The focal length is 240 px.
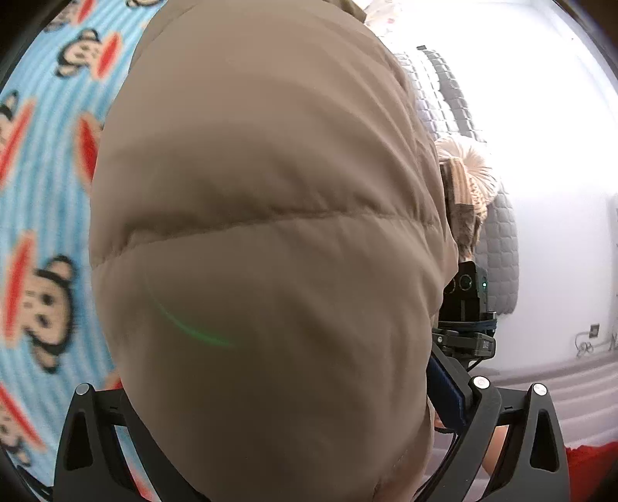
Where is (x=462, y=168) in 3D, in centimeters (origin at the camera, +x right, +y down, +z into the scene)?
(48.6, -30.6, 60.9)

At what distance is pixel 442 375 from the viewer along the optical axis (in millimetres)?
75

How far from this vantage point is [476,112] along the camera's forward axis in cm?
82.4

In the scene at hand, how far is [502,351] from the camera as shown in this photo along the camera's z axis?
0.987 meters

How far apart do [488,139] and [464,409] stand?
4.335 ft

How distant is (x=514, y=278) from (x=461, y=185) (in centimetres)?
67.1

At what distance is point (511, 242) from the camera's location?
84.1 centimetres

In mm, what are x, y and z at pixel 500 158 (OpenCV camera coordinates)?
(936, -522, 812)

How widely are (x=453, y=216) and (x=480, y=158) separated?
0.437 m

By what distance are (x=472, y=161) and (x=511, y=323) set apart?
0.894 metres

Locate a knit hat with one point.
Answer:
[471,173]

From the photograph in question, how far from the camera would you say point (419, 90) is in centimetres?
91.9

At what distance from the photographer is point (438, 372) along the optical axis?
0.256 ft

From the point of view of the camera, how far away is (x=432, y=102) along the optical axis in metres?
0.909

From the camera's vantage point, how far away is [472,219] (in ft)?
2.170

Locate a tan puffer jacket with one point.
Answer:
(270, 239)

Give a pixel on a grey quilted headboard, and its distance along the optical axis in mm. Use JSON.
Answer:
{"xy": [498, 239], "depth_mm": 869}
